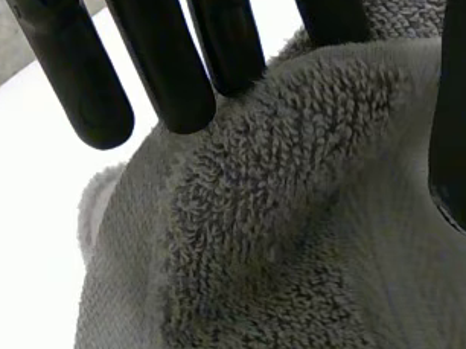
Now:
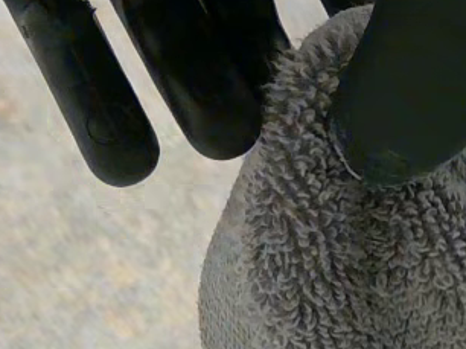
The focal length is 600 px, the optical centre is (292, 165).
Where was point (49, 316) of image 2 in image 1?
out of view
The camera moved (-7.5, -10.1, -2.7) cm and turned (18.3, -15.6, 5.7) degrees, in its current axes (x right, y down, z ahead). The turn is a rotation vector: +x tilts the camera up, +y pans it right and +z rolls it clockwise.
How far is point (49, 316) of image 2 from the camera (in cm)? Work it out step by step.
Match in image 1: out of view, so can't triangulate
Estimated depth ≈ 63.6 cm
